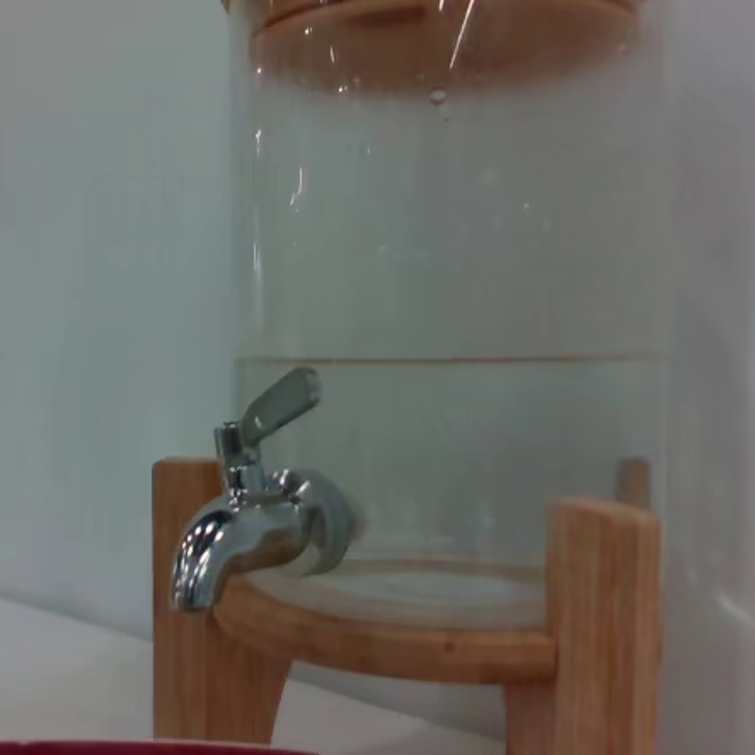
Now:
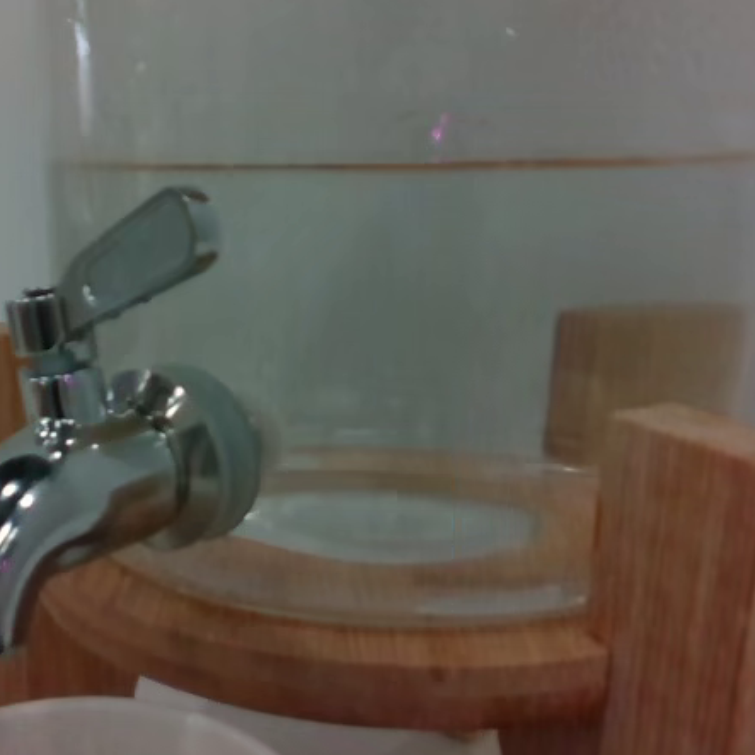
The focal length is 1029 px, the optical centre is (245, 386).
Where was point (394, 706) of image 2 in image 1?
[424, 665]
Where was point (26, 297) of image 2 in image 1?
[224, 425]
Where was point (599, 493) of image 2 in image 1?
[546, 546]
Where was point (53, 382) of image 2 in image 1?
[237, 471]
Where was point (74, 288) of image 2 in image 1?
[250, 419]
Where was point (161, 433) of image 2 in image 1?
[295, 505]
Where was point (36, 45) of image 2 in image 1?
[223, 282]
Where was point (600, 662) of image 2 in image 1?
[551, 648]
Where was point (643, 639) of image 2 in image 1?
[569, 629]
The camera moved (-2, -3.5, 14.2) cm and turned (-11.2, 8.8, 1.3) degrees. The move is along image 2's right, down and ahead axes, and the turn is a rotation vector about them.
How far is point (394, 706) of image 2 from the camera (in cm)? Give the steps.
Same point in image 1: (424, 665)
Lens distortion: small
With the camera's turn undone = (424, 665) rotated by (11.2, -8.8, -1.3) degrees = (264, 452)
Parallax in y = 452 - 706 = -254 px
Pixels from centre = 452 - 386 = 66 px
Depth = (focal length · move down - pixels from centre · move ahead) / parallax = (1029 · (-3.5) - 66 · 14.2) / (-254) = (-3601.5 - 937.2) / (-254) = -4538.7 / (-254) = 17.9 cm
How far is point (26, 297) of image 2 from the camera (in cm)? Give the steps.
Same point in image 1: (224, 425)
Lens distortion: small
With the camera's turn undone = (224, 425) rotated by (11.2, -8.8, -1.3) degrees = (61, 223)
Parallax in y = 223 - 297 = -74 px
Pixels from centre = 223 - 386 = -163 px
Depth = (focal length · move down - pixels from centre · move ahead) / parallax = (1029 · (-3.5) - (-163) · 14.2) / (-74) = (-3601.5 - (-2314.6)) / (-74) = -1286.9 / (-74) = 17.4 cm
